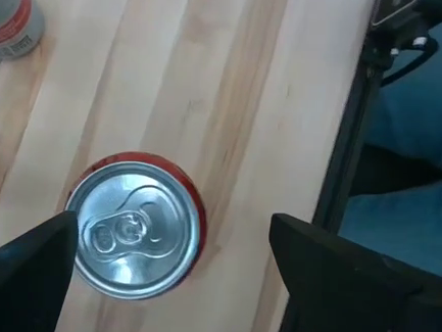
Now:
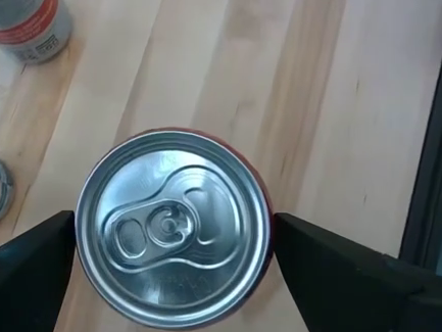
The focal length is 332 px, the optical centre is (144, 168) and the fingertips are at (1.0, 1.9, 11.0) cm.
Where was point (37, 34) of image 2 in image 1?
[12, 35]
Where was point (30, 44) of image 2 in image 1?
[5, 44]
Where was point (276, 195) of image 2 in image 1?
[216, 183]
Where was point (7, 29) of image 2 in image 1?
out of view
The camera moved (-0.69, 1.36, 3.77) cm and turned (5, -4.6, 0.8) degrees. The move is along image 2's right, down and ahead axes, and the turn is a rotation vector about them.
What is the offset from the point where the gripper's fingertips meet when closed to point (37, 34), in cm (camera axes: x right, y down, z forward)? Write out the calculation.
Match in image 1: (12, 35)
Lens distortion: small
Corrected for the turn = (12, 35) rotated by (-5, 4.6, -0.8) degrees = (44, 72)
Parallax in y = 72 − 34 = 38 px
Pixels from centre = 72 − 168 = -96 px
Depth = (focal length × move down − pixels from centre × move ahead) ÷ parallax = (332 × 1.36 − (-96) × 3.77) ÷ 38 = (451.52 − (-361.92)) ÷ 38 = 813.44 ÷ 38 = 21.4 cm
Right of the camera = (x − centre x) × depth ÷ focal length = (37 − 144) × 21.4 ÷ 332 = -6.9 cm
Down from the camera = (y − centre y) × depth ÷ focal length = (34 − 168) × 21.4 ÷ 332 = -8.6 cm
From the fingertips = (right, down, depth) − fingertips = (-6.9, -8.6, 21.4) − (1.0, 1.9, 11.0) = (-7.9, -10.5, 10.4) cm
Between the fingers? no
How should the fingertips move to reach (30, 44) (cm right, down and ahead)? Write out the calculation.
Match in image 1: (5, 44)
Lens distortion: small
Corrected for the turn = (5, 44) rotated by (-5, 4.6, -0.8) degrees = (37, 81)
Parallax in y = 81 − 44 = 37 px
Pixels from centre = 81 − 168 = -87 px
Depth = (focal length × move down − pixels from centre × move ahead) ÷ parallax = (332 × 1.36 − (-87) × 3.77) ÷ 37 = (451.52 − (-327.99)) ÷ 37 = 779.51 ÷ 37 = 21.1 cm
Right of the camera ≈ -7.4 cm
Down from the camera ≈ -7.9 cm
From the fingertips = (right, down, depth) − fingertips = (-7.4, -7.9, 21.1) − (1.0, 1.9, 11.0) = (-8.4, -9.8, 10.1) cm
Between the fingers? no
